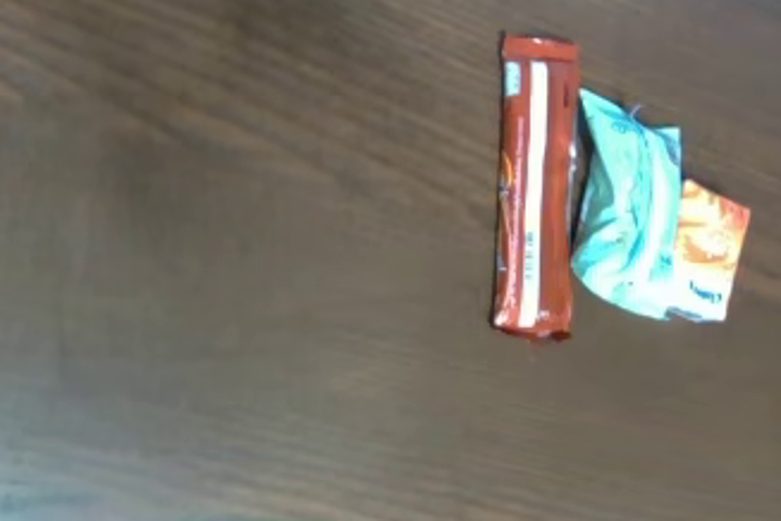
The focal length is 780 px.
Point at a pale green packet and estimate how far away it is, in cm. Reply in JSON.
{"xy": [629, 221], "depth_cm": 44.7}
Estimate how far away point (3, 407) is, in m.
0.371
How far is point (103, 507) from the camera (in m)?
0.386
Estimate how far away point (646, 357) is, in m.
0.488
